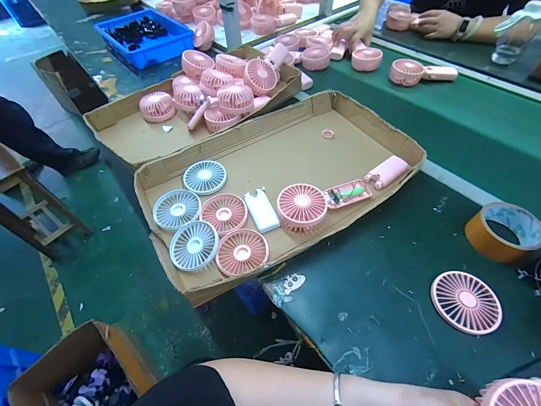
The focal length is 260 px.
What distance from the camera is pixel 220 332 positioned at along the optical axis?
40.54 inches

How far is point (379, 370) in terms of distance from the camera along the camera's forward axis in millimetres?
343

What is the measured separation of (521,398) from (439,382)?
10.5 cm

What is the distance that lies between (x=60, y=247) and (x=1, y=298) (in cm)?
27.1

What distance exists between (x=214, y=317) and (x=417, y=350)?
0.865m

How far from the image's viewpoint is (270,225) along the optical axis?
471 mm

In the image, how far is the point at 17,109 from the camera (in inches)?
52.09

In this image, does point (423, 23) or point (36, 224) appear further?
point (36, 224)

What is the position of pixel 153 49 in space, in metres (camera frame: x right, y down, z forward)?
(-0.391, -0.513, 0.862)

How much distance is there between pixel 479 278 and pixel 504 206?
0.137m

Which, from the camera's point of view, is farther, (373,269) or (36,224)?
(36,224)

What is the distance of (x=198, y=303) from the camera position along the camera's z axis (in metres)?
0.381

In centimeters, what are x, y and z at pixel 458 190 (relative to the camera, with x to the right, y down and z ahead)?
(36.8, -2.5, 50.5)

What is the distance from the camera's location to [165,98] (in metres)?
0.682

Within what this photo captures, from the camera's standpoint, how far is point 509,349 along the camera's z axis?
345 millimetres

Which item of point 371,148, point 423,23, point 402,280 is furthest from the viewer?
point 423,23

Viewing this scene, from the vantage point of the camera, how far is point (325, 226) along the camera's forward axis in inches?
18.59

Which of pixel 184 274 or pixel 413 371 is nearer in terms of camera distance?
pixel 413 371

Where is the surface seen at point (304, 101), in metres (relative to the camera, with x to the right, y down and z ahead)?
(0.084, -0.248, 0.633)

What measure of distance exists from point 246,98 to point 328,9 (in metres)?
0.657

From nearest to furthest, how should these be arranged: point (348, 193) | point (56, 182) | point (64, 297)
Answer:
point (348, 193) < point (64, 297) < point (56, 182)

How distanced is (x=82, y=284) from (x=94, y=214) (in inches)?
13.56

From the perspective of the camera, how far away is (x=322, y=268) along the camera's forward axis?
42.5cm
